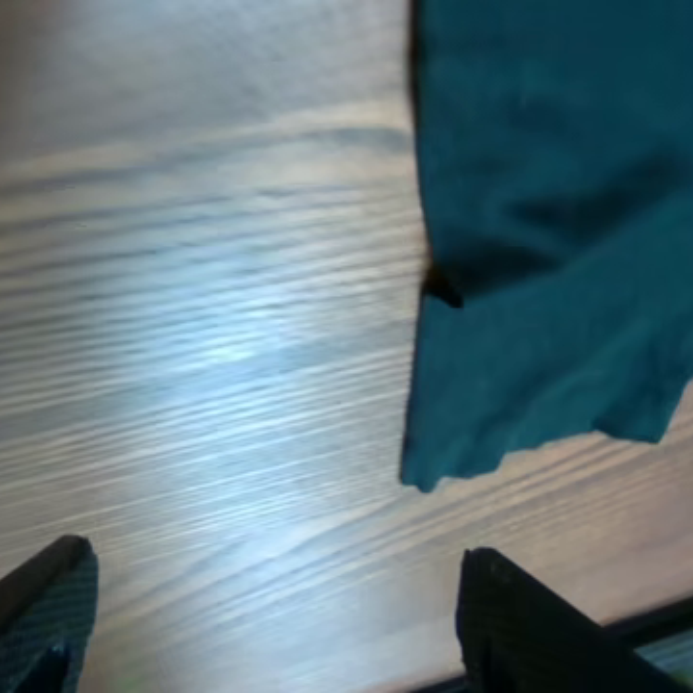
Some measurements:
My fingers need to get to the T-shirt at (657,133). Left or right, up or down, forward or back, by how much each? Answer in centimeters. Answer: 11.1 to the right, 4.9 up, 12.1 forward
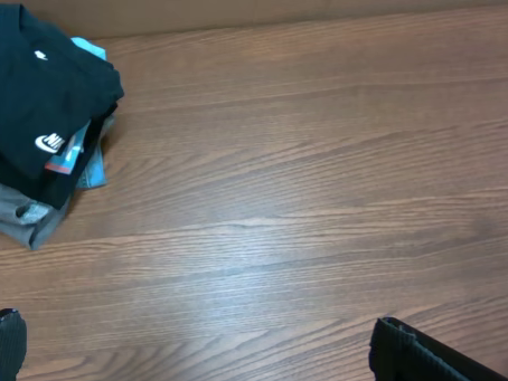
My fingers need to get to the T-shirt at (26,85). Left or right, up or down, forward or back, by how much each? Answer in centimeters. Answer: 19.6 to the left, 1.1 up, 35.1 forward
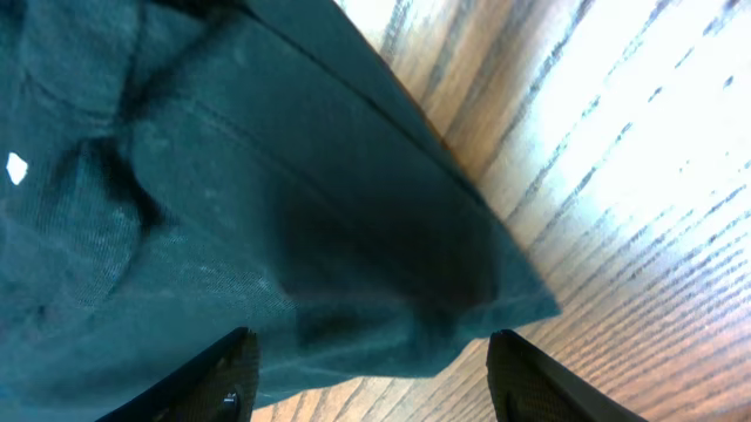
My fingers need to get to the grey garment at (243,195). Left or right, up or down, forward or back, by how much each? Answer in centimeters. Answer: 3.4 to the left, 3.3 up, 2.1 forward
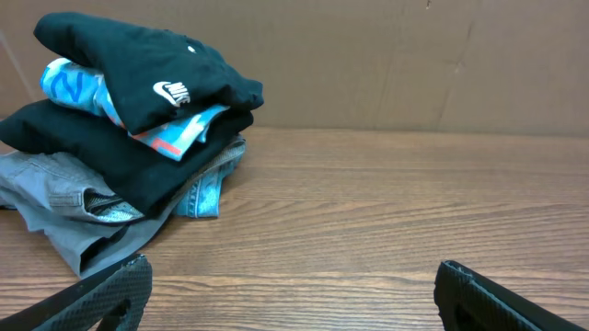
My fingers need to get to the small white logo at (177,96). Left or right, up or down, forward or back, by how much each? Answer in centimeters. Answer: 10.8 to the left, 1.0 up, 20.2 forward
